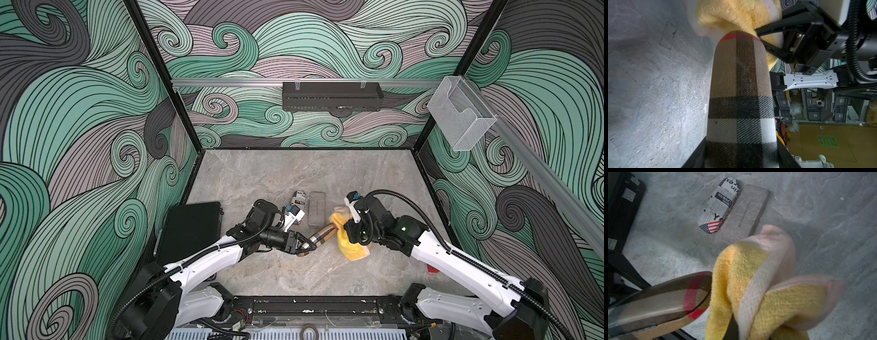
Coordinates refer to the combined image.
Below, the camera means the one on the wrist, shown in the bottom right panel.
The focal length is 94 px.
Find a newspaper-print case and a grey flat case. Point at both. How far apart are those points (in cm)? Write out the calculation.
Newspaper-print case: at (720, 205), depth: about 26.2 cm
Grey flat case: at (744, 212), depth: about 24.4 cm
Offset across the image: about 7.3 cm
Depth offset = 26.2 - 24.4 = 1.8 cm
Total distance = sqrt(offset across the image^2 + depth offset^2) = sqrt(7.3^2 + 1.8^2) = 7.5 cm
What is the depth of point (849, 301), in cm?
20.9
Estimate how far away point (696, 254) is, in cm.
28.6
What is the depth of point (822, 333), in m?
0.21
